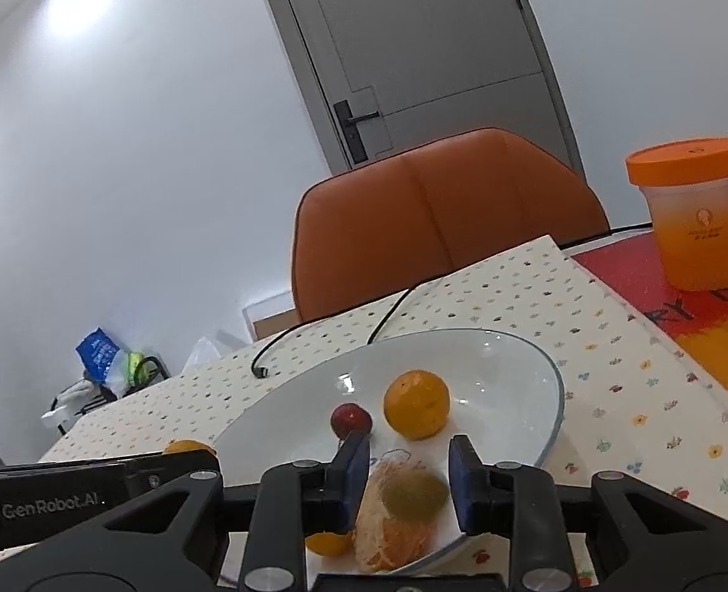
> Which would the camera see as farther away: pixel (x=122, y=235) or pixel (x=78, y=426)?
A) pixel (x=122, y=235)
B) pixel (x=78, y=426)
A
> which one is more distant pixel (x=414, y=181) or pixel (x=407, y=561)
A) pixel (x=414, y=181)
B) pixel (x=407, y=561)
A
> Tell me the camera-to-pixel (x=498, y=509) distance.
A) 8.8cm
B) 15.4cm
A
